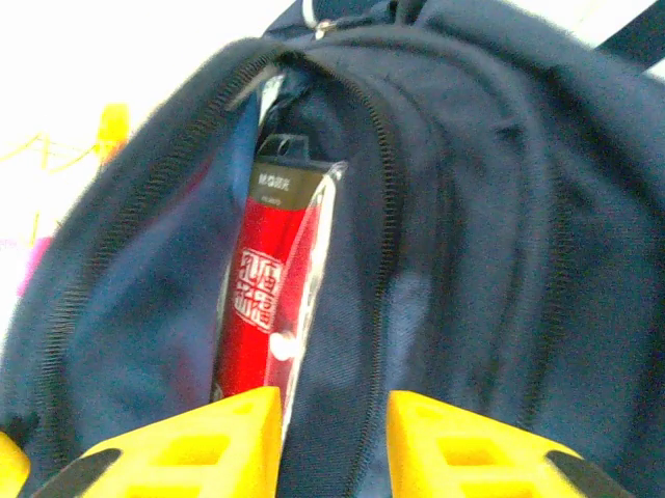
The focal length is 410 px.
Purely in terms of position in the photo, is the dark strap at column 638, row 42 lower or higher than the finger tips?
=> higher
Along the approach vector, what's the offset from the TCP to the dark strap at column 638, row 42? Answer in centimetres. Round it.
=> 14 centimetres
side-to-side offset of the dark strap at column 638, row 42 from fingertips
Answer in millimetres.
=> right: 141 millimetres
